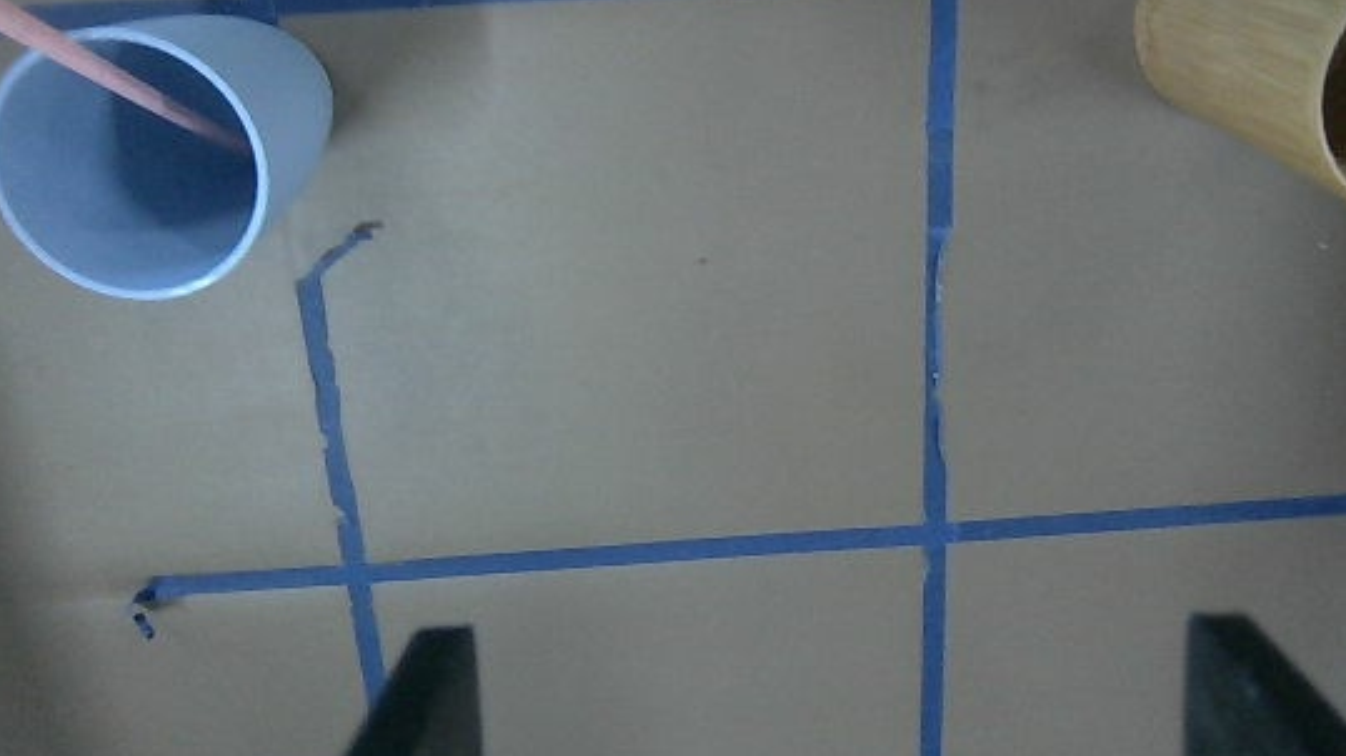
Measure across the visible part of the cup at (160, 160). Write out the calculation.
Actual size ≈ 8.0 cm
Edges: (142, 20), (179, 295)
Size in pixels = √((179 − 142)² + (295 − 20)²) = 277 px
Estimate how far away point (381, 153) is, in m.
0.436
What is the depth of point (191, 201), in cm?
39.7
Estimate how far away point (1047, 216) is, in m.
0.453
